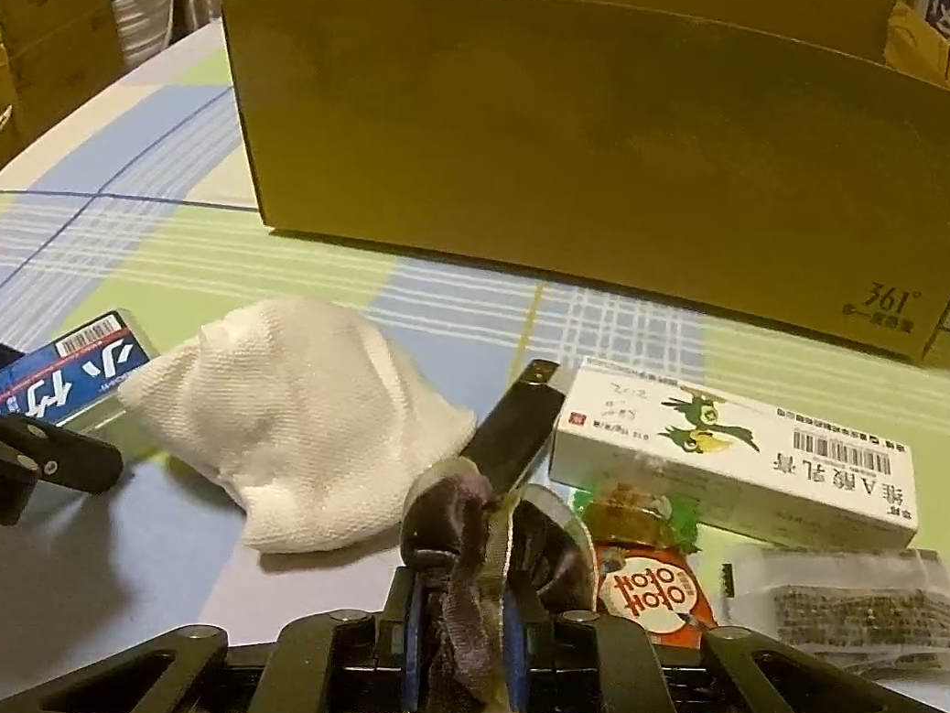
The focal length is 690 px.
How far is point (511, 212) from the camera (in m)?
0.290
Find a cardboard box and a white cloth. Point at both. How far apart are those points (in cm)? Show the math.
Cardboard box: pixel (707, 124), depth ≈ 23.0 cm
White cloth: pixel (290, 402), depth ≈ 19.8 cm
Offset across the image ≈ 17.8 cm
Depth offset = 23.0 - 19.8 = 3.2 cm
Total distance = sqrt(offset across the image^2 + depth offset^2) = sqrt(17.8^2 + 3.2^2) = 18.1 cm
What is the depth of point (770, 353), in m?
0.278
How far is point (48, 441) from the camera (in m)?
0.181
